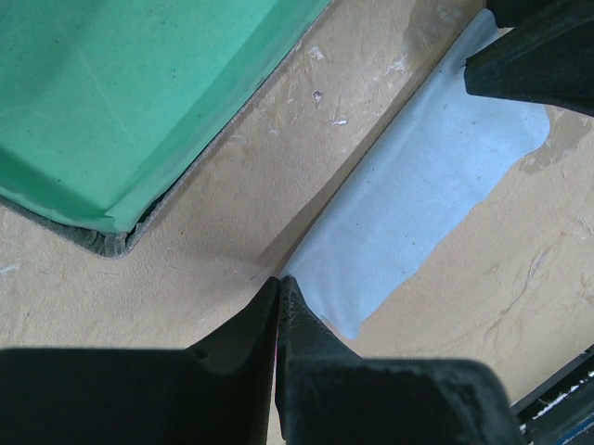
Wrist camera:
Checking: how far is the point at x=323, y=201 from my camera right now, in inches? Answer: 5.9 inches
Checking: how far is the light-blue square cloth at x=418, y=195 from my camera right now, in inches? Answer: 6.2 inches
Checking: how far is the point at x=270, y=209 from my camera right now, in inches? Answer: 5.7 inches
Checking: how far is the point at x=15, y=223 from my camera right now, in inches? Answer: 4.9 inches
